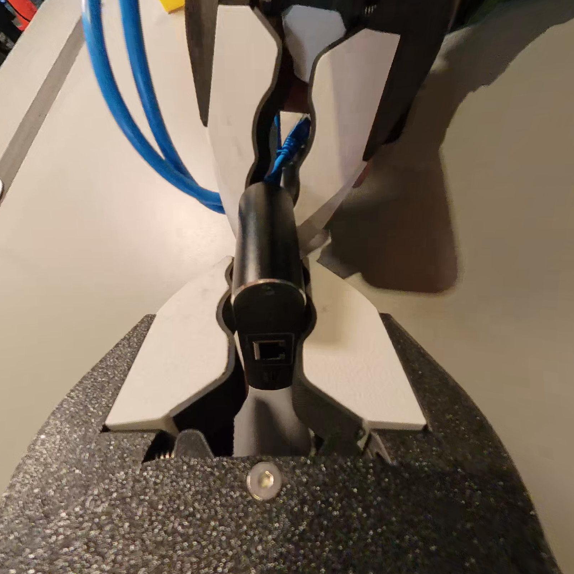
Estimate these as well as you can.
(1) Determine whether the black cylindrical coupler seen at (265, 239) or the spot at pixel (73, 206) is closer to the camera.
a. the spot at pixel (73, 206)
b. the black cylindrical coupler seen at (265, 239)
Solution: b
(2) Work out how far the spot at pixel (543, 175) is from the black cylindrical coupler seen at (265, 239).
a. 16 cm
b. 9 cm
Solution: a
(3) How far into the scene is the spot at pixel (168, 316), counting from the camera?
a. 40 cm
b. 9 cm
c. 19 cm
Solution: b
